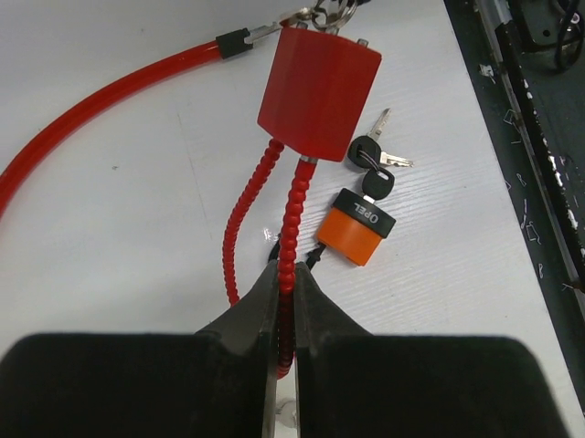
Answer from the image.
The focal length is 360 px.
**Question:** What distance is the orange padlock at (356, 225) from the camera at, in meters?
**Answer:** around 0.252 m

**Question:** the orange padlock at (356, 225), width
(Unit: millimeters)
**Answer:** around 41 mm

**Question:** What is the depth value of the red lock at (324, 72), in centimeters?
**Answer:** around 8.9 cm

